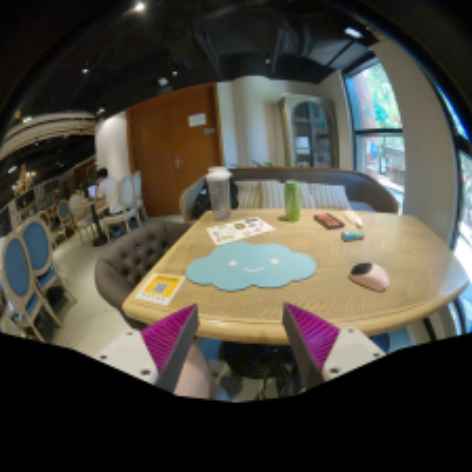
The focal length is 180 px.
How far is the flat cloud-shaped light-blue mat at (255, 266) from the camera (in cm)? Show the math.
Actual size ≈ 32.2 cm
Edge pixels: (188, 266), (315, 266)
Size in pixels = 315 - 188 = 127 px
Depth = focal length · actual size / size in pixels = 180 · 32.2 / 127 = 45.6 cm
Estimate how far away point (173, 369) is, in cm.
7.8
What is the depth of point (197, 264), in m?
0.479
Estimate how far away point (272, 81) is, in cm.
229.0
